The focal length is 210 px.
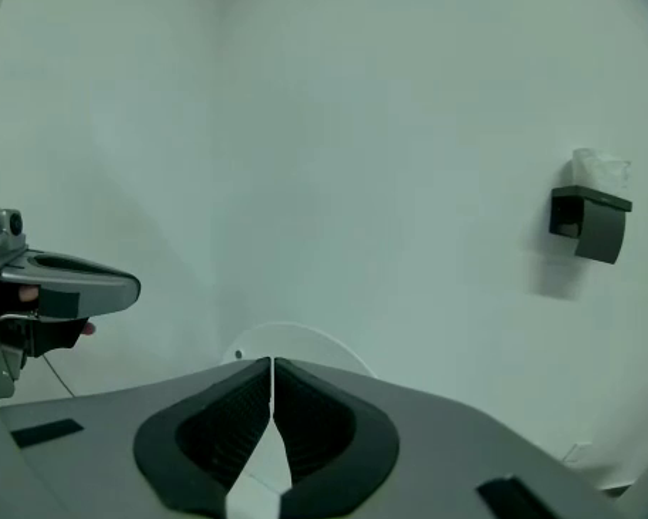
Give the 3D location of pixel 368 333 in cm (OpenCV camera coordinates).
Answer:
(13.3, 21.2, 61.3)

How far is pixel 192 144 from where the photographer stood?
0.61 meters

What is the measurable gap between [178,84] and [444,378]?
1252 millimetres

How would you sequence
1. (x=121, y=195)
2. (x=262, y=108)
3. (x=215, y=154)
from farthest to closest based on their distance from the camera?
(x=215, y=154) → (x=262, y=108) → (x=121, y=195)

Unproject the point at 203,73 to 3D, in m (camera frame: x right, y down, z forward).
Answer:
(-0.422, -0.731, 0.580)

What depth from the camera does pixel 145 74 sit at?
1.264 feet

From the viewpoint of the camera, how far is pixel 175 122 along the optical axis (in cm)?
53.0

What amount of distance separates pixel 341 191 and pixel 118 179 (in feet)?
2.06

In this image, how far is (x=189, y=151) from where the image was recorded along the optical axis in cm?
60.4

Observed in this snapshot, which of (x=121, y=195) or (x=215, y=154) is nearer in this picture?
(x=121, y=195)

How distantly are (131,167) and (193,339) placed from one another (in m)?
0.66

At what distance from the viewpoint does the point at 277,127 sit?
0.59 meters

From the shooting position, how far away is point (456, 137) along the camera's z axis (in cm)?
44.4

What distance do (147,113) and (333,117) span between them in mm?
565

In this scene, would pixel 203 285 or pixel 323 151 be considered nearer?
pixel 323 151

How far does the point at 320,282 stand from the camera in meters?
0.64

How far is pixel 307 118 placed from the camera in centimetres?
55.6

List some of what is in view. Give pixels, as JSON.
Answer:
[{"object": "paper holder", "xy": [591, 221]}]
